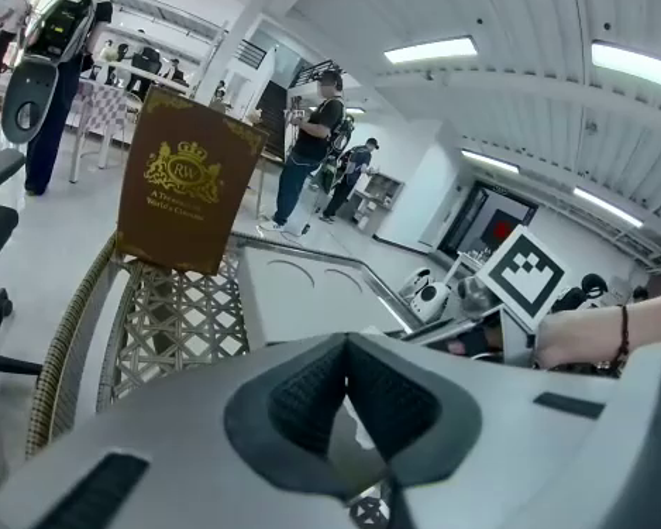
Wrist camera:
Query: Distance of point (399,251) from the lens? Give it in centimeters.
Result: around 439.2 cm
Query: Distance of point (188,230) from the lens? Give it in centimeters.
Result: around 25.9 cm
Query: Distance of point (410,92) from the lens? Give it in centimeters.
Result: around 283.3 cm
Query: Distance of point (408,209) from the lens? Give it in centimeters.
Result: around 412.3 cm
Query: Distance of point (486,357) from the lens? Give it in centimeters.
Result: around 14.6 cm
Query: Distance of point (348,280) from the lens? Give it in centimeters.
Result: around 41.9 cm
